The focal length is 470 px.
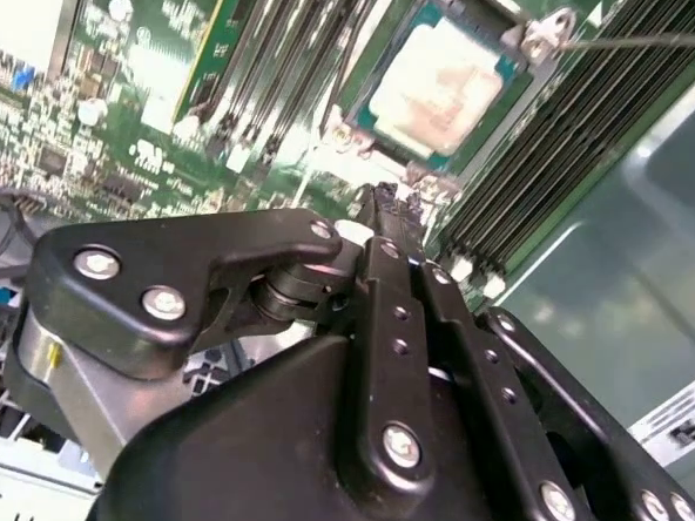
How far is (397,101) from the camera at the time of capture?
0.186 m

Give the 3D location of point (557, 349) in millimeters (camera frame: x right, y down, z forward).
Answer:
(88, 37, 196)

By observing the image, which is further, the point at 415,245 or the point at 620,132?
the point at 620,132

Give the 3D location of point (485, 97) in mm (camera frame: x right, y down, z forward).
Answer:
(56, -66, 186)

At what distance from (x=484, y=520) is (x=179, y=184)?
19.3 centimetres

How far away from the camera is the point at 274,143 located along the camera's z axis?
0.203m

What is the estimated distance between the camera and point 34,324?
0.229ft

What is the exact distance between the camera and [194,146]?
20.6 centimetres

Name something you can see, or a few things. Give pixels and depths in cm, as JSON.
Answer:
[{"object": "cpu", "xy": [445, 73], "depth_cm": 18.1}]

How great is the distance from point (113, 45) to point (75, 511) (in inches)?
8.39

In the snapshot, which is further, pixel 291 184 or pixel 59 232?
pixel 291 184

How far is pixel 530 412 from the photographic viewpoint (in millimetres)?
83

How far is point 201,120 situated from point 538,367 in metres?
0.154

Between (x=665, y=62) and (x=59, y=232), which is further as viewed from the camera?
(x=665, y=62)

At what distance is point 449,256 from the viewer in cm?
22.1

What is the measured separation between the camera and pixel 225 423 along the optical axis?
0.061 meters

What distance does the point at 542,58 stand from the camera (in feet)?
0.595

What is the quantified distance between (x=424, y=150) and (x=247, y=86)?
3.08 inches
